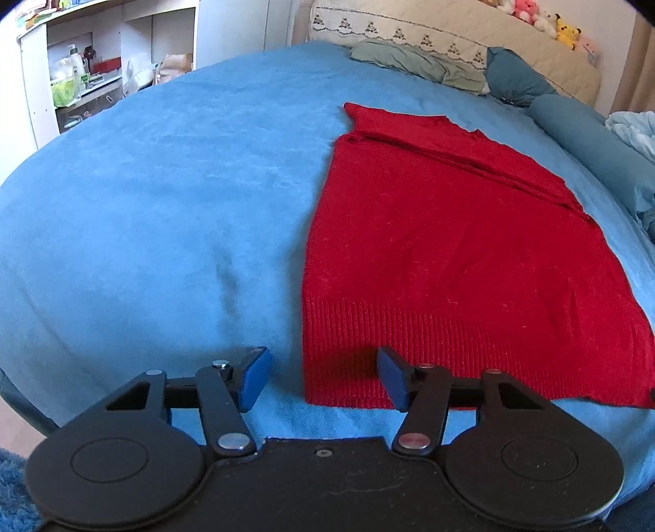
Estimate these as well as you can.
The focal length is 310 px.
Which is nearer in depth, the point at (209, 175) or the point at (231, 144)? point at (209, 175)
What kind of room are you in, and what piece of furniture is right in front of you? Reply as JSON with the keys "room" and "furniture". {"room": "bedroom", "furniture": "bed"}
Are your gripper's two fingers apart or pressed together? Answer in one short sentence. The two fingers are apart.
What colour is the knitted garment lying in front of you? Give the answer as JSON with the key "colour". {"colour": "red"}
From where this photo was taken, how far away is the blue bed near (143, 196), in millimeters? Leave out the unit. 216
